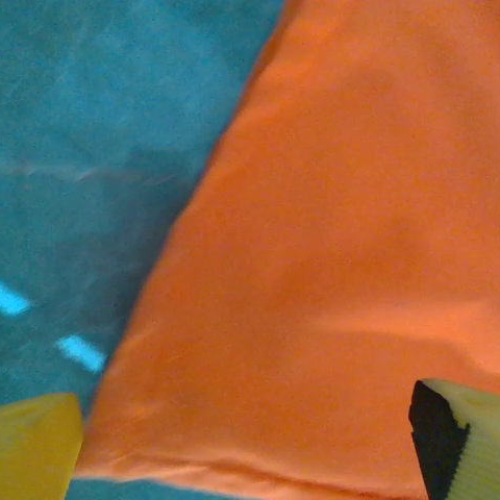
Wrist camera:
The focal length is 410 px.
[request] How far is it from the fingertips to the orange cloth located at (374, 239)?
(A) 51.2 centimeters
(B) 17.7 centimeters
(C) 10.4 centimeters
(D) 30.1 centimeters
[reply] C
